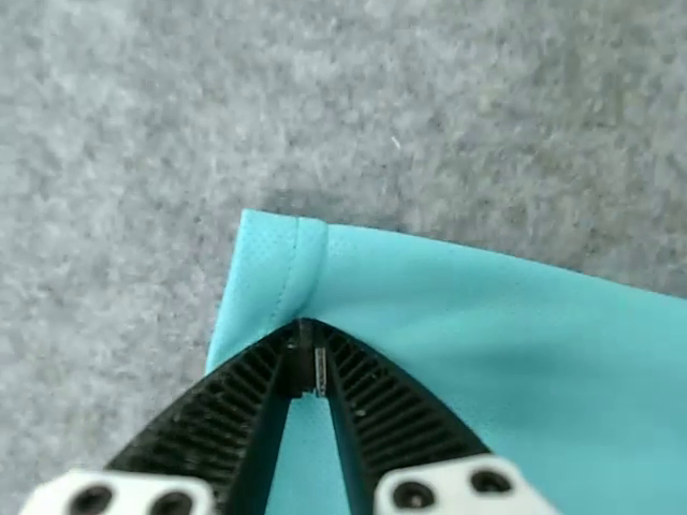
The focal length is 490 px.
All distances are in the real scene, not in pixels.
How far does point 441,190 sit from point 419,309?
29mm

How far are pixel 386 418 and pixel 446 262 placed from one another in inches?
1.54

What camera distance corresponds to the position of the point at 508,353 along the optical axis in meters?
0.119

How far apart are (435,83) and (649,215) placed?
0.058m

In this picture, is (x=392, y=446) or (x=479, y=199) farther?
(x=479, y=199)

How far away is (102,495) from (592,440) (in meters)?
0.112

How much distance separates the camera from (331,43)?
104mm

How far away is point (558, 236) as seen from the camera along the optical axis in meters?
0.113

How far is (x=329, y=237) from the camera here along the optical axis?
0.111 m

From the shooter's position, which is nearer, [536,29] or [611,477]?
[536,29]

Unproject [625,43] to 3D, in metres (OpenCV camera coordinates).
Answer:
(0.062, -0.044, 0.103)

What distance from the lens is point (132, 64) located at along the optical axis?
0.105 m

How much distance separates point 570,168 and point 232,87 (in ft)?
0.252

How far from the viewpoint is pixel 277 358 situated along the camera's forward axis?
0.362ft

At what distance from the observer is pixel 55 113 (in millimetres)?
108

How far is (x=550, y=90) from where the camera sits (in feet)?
0.347

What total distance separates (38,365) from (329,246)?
80mm

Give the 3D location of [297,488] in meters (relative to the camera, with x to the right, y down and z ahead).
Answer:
(-0.009, 0.062, 0.128)

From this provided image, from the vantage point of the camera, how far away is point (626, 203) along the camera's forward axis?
0.111 metres

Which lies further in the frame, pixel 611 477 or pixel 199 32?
pixel 611 477

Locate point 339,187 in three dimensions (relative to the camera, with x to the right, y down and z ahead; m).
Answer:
(0.002, -0.015, 0.112)
